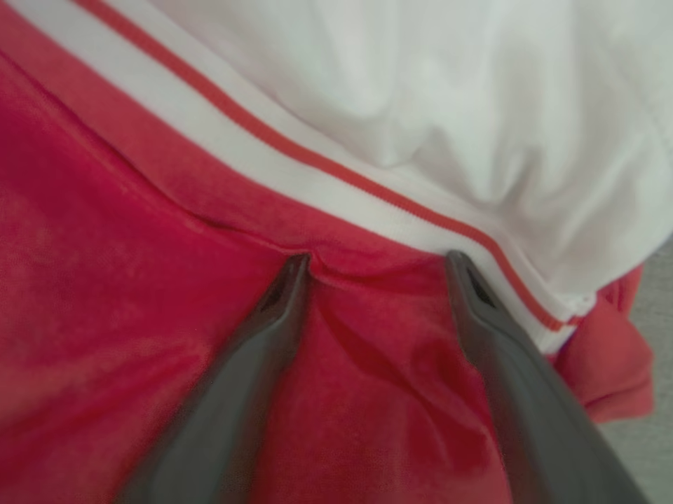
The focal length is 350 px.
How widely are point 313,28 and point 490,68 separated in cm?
4.0

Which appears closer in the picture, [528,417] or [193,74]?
[528,417]

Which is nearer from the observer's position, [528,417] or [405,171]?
[528,417]

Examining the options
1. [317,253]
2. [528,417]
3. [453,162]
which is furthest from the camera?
[317,253]

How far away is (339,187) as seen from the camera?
0.301 ft

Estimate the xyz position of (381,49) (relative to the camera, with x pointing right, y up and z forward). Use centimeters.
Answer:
(1.0, 4.7, 7.6)

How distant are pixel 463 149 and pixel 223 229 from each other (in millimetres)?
69

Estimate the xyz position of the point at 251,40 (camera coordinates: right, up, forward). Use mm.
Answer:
(-20, 49, 78)

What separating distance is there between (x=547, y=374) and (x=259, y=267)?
7.6 cm

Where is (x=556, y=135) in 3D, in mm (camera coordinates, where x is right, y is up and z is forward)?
(50, 27, 73)

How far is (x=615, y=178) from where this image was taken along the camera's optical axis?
2.69 inches

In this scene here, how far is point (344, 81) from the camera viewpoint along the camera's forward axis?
7.7cm

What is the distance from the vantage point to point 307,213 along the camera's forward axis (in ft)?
0.308

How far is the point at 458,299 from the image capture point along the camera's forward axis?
3.38 inches

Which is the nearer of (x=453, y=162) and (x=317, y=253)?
(x=453, y=162)

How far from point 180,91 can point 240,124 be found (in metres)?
0.015

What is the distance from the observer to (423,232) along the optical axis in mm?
93

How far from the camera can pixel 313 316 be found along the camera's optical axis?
0.336 feet

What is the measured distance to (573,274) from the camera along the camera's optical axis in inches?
3.05

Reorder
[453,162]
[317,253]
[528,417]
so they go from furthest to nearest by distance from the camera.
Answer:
1. [317,253]
2. [453,162]
3. [528,417]

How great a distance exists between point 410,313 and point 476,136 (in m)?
0.051

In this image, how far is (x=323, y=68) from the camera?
7.7cm

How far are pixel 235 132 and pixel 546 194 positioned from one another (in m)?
0.078
